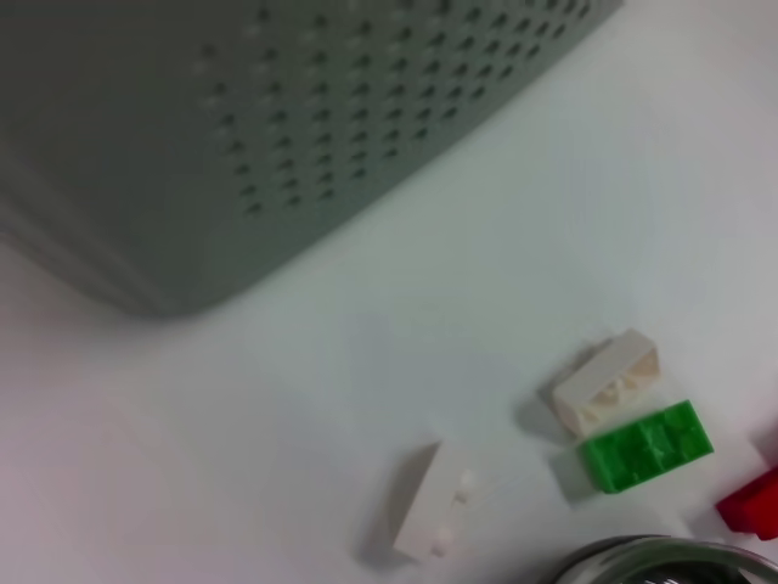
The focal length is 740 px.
Quick question, how long is the green block near column 647, row 447?
Answer:
3.5 centimeters
What's the z-distance of the green block near column 647, row 447 from the camera?
Answer:
21.2 centimeters
